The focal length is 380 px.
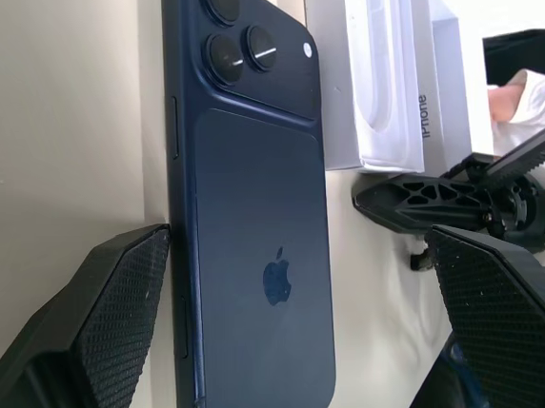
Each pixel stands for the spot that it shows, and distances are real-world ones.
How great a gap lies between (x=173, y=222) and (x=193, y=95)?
0.035m

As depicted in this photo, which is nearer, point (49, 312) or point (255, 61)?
point (49, 312)

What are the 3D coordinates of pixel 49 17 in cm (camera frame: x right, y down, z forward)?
(-5.0, -4.2, 8.2)

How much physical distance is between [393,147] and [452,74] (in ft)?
0.497

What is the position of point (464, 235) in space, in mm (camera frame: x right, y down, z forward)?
(44, 7, 87)

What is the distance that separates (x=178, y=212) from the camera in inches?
3.93

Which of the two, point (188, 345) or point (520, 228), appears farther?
point (520, 228)

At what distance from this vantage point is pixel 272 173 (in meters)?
0.125

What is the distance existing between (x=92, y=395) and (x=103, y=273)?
0.066ft

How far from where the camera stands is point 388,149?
0.193m

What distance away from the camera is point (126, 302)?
2.83 inches

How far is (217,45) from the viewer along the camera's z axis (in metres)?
0.106

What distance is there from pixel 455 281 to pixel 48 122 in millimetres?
99

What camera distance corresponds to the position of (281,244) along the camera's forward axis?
0.409ft

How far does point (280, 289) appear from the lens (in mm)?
123

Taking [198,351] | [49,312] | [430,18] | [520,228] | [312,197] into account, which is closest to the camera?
[49,312]

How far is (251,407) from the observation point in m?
0.109

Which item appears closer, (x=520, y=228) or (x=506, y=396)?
(x=506, y=396)

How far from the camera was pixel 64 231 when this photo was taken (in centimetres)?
8.3

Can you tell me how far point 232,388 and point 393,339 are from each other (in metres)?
0.168

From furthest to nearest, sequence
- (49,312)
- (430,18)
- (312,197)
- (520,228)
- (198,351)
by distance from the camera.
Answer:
(430,18)
(520,228)
(312,197)
(198,351)
(49,312)

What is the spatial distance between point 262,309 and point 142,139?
6.1 cm

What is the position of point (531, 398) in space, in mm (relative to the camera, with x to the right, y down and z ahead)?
(43, 33, 63)
